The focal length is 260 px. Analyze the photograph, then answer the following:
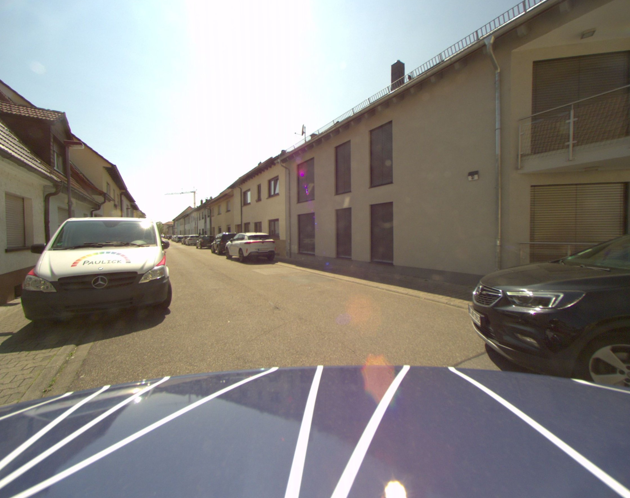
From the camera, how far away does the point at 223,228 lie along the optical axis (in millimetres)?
31376

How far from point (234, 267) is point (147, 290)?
813 cm

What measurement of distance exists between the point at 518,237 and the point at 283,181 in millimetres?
12791

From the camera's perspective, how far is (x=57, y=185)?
7994 millimetres

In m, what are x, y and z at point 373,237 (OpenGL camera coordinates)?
(2.24, 0.44, -9.81)

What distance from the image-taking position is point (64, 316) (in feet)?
12.0

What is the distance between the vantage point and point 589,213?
5.62 m

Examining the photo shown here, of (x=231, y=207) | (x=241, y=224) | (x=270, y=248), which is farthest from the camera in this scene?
(x=231, y=207)

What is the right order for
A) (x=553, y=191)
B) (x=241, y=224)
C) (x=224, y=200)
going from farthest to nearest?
(x=224, y=200)
(x=241, y=224)
(x=553, y=191)

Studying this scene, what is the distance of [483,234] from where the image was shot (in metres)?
6.36

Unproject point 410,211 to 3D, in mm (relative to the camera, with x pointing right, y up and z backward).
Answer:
(3091, 1222, -8161)

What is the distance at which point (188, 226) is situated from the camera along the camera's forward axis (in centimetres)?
6506

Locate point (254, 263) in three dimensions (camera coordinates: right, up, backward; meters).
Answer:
(-3.42, -0.78, -14.56)

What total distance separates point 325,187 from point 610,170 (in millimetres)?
9157

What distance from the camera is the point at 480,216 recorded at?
20.9ft

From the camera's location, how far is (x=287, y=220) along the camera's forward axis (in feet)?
51.9

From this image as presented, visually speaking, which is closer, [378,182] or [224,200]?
[378,182]

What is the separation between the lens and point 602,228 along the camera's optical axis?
5.60 metres

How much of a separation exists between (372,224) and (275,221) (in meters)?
9.35

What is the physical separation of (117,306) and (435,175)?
803cm

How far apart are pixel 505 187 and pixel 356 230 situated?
5.39 m

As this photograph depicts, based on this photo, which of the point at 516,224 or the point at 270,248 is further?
the point at 270,248

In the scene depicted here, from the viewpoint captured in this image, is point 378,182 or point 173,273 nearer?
point 378,182
